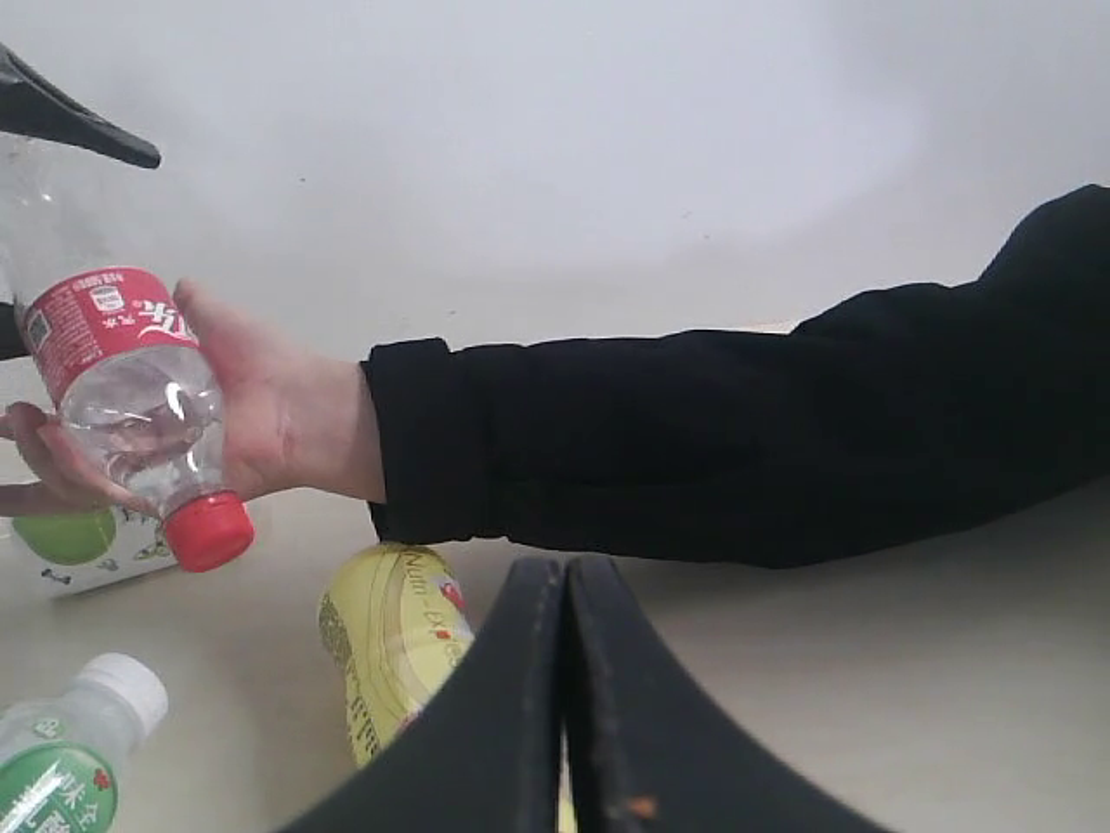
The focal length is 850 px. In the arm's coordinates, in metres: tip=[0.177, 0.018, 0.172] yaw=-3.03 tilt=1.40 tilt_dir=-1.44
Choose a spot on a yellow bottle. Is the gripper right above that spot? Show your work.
Yellow bottle: at (396, 641)
Going straight down, the gripper lands: below the image
Offset right in the image ~ -0.080 m
Offset up in the image ~ 0.150 m
Image right, in the arm's axes = (cos(yaw), sin(yaw)) = (cos(-3.03), sin(-3.03)) = (-0.994, -0.111)
Image up, in the arm's axes = (-sin(yaw), cos(yaw)) = (0.111, -0.994)
Move = offset right * image right + offset up * image up = -0.080 * (-0.994, -0.111) + 0.150 * (0.111, -0.994) = (0.096, -0.140) m
New position = tip + move = (0.177, 0.018) + (0.096, -0.140) = (0.273, -0.122) m
Distance to move = sqrt(0.096**2 + (-0.140)**2) = 0.170 m
Lined up (within 0.02 m)? 0.170 >= 0.02, so no
